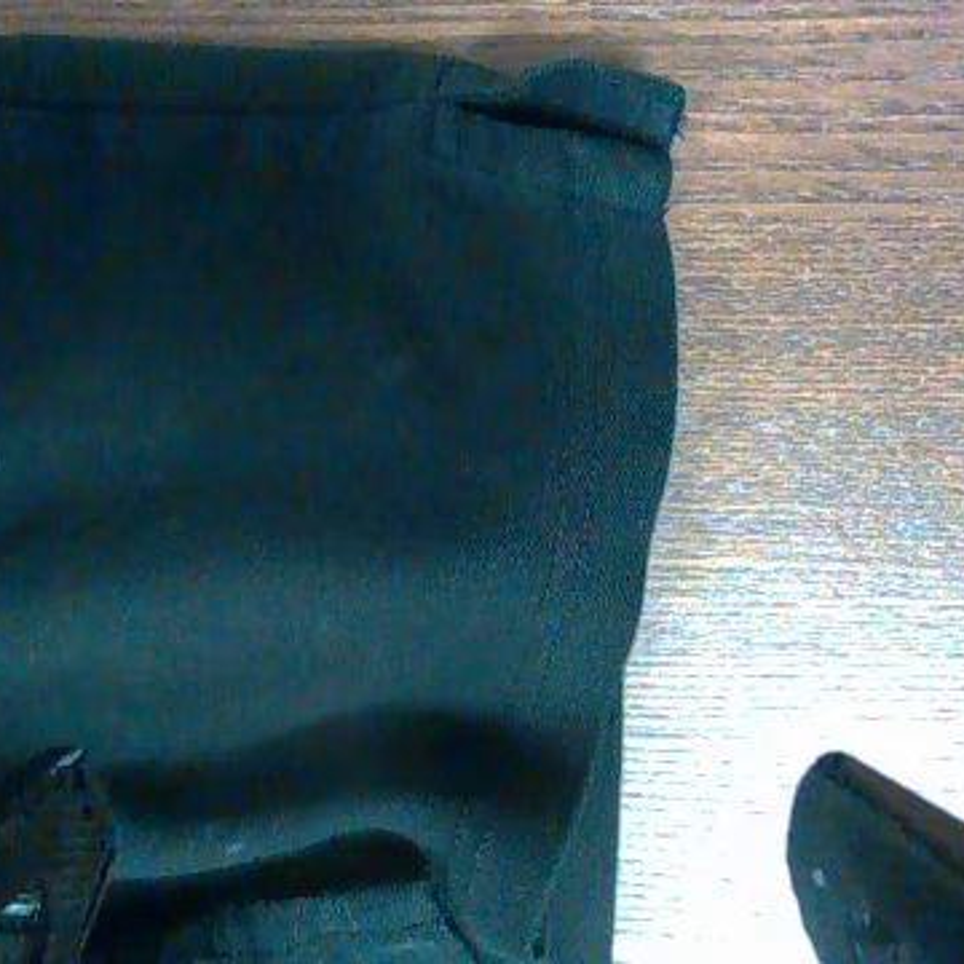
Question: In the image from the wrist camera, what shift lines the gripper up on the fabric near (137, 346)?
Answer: 59mm to the left, 25mm up

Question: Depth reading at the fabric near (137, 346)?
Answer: roughly 165mm

